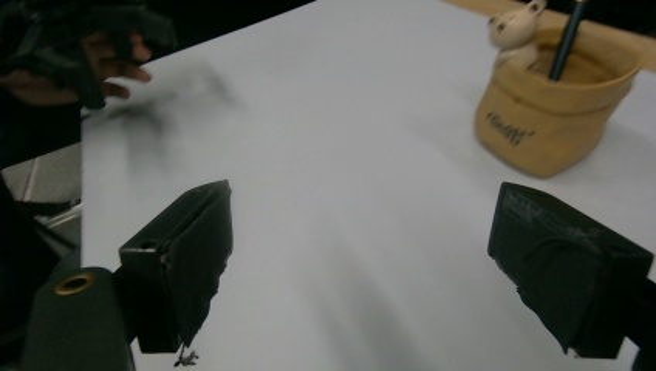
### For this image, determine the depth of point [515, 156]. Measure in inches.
9.5

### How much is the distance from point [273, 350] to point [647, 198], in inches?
10.1

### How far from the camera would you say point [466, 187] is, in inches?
9.8

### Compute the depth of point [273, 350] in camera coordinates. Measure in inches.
7.7

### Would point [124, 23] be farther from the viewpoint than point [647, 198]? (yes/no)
Yes.

